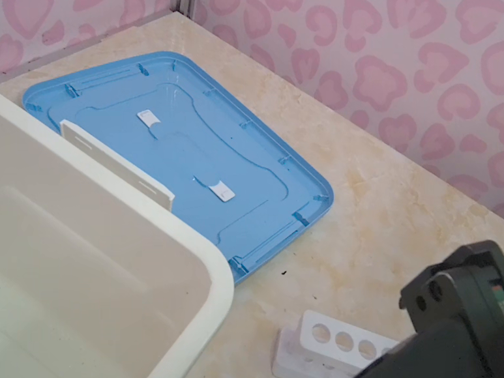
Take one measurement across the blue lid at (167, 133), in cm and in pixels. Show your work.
True size ≈ 34.0 cm
Edges: (89, 69), (295, 237)
Size in pixels = √((295 − 89)² + (237 − 69)²) = 266 px
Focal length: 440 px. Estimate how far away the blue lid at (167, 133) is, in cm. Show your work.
Depth = focal length × true size / size in pixels = 440 × 34.0 / 266 = 56.2 cm
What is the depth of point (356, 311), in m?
0.467
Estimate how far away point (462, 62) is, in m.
0.637
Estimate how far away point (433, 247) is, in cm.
56.5
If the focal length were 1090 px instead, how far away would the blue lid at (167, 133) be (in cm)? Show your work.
Depth = focal length × true size / size in pixels = 1090 × 34.0 / 266 = 139.3 cm
